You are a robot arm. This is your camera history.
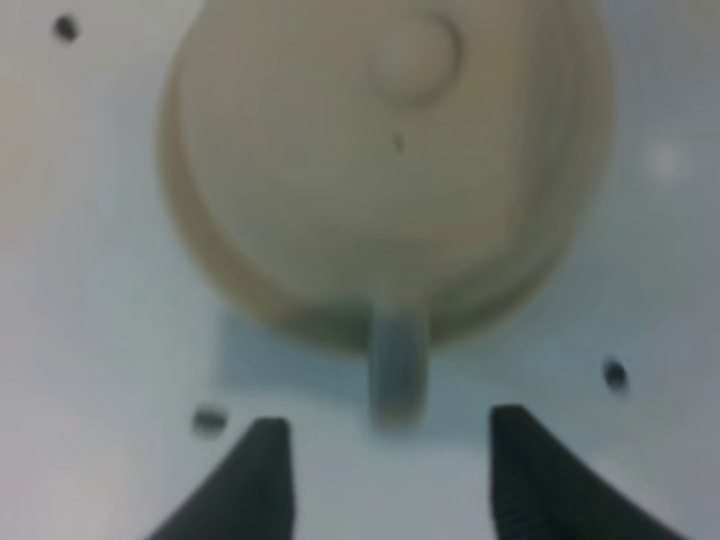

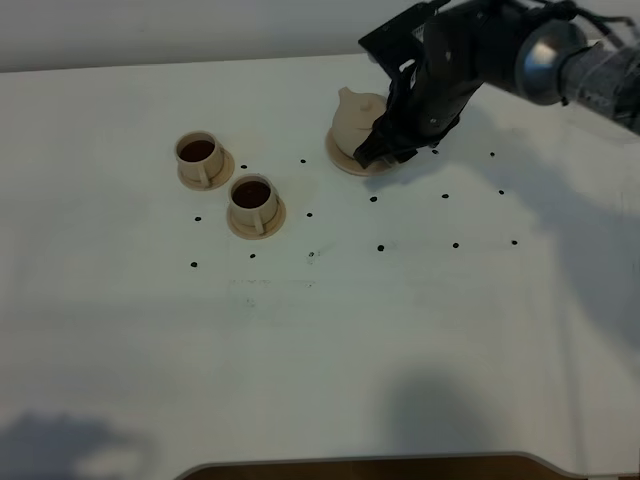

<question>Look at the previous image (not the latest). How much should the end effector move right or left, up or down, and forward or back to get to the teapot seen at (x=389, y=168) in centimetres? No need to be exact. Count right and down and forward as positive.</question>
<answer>(+1, -3, +9)</answer>
